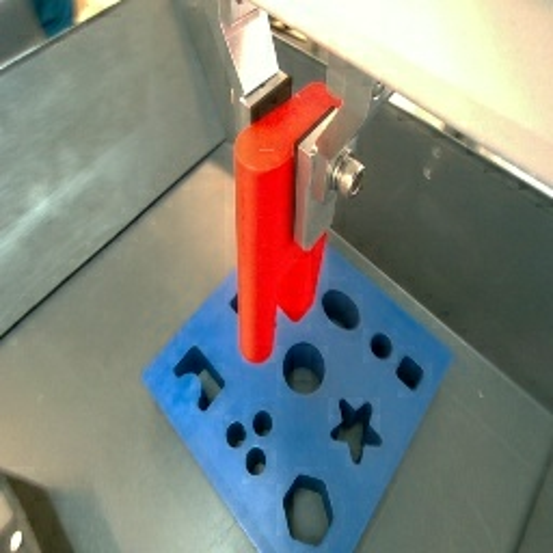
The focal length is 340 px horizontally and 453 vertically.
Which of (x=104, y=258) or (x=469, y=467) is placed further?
(x=104, y=258)

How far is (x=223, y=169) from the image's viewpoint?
1.786 feet

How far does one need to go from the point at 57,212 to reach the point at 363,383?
417mm

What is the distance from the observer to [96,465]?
0.357 metres

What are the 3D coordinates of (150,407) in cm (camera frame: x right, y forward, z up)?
(-13.7, 38.2, -11.2)

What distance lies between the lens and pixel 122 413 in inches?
14.96

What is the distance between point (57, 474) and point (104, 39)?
0.402 m

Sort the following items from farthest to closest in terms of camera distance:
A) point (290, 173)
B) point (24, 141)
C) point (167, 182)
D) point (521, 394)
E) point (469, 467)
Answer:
point (167, 182)
point (24, 141)
point (521, 394)
point (469, 467)
point (290, 173)

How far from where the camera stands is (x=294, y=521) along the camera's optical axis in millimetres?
323

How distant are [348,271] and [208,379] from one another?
0.185 m

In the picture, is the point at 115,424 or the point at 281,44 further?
the point at 281,44

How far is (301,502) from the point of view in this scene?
1.084 ft

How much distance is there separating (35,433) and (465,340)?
1.646 feet

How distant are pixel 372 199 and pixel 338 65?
0.341m

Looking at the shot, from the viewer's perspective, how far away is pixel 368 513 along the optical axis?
11.17 inches

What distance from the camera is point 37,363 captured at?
41.1cm

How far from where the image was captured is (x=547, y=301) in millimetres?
324

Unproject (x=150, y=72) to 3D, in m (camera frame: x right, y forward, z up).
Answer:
(-0.174, 0.485, 0.222)

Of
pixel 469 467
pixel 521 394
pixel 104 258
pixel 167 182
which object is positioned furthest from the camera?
pixel 167 182

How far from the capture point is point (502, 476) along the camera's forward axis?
0.335 m

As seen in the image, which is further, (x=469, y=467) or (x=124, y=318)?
(x=124, y=318)

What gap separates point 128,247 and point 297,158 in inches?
16.62

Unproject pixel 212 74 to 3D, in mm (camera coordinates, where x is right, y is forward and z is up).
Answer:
(-90, 523, 236)
